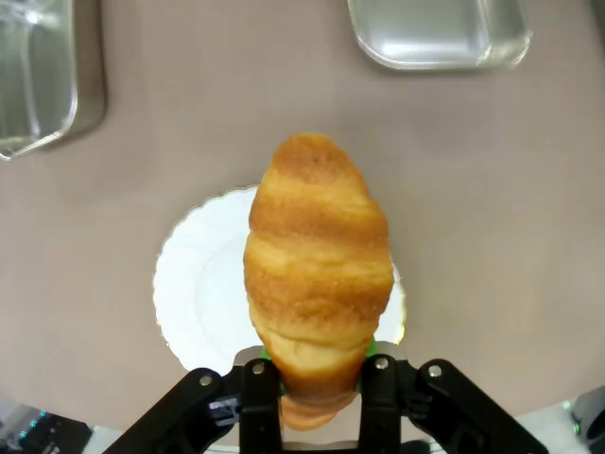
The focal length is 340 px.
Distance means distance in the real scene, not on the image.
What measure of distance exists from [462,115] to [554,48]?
0.122 meters

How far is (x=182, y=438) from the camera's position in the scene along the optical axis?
8.2 centimetres

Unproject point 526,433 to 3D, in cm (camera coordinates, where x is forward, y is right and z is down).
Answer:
(6.7, 6.1, 5.4)

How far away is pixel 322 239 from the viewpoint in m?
0.099

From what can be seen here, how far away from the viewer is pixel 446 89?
0.233m

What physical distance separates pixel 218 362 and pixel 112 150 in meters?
0.223

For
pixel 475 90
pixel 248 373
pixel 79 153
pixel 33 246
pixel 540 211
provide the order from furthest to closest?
pixel 33 246 → pixel 79 153 → pixel 540 211 → pixel 475 90 → pixel 248 373

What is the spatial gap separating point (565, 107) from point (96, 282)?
1.588 ft

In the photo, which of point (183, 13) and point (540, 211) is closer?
point (183, 13)

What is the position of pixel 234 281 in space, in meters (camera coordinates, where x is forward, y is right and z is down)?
(0.285, -0.058, 0.040)

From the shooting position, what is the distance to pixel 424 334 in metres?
0.292

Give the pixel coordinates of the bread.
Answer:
(318,274)

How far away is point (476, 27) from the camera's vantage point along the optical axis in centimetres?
21.4

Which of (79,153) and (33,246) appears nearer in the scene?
(79,153)

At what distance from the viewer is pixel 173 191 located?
10.85 inches

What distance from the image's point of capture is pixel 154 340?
1.053ft

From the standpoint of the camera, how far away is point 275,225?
0.101m

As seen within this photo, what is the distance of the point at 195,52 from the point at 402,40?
164 mm
